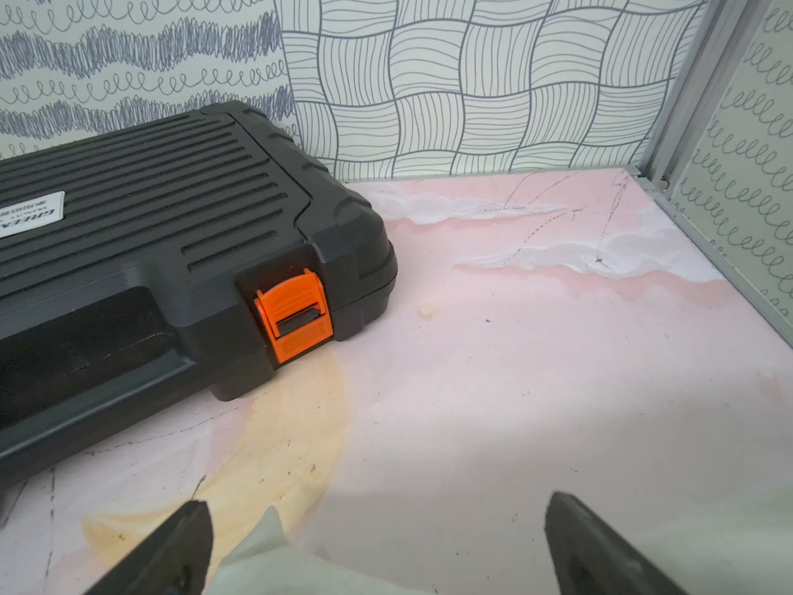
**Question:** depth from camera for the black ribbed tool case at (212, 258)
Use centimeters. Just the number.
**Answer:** 19

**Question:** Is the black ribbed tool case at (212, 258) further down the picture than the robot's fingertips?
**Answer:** no

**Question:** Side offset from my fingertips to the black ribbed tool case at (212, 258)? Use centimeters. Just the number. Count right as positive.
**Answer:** -9

